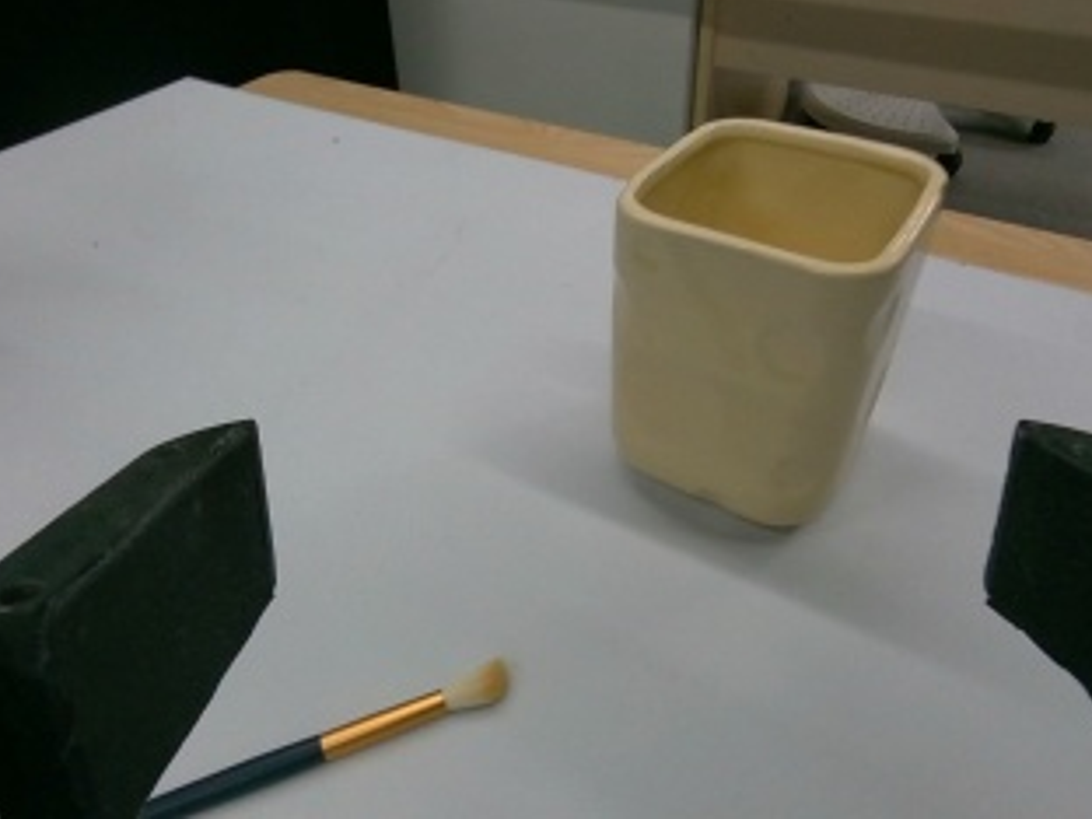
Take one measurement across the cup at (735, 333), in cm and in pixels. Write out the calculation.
Actual size ~ 12.5 cm
Edges: (684, 490), (803, 131)
Size in the image = sqrt((803 - 684)**2 + (490 - 131)**2) = 378 px
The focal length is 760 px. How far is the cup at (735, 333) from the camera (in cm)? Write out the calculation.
Depth = focal length * actual size / size in the image = 760 * 12.5 / 378 = 25.1 cm
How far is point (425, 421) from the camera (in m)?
0.309
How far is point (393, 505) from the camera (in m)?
0.275
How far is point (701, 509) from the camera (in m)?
0.270
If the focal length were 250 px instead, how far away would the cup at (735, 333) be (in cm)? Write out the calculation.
Depth = focal length * actual size / size in the image = 250 * 12.5 / 378 = 8.3 cm
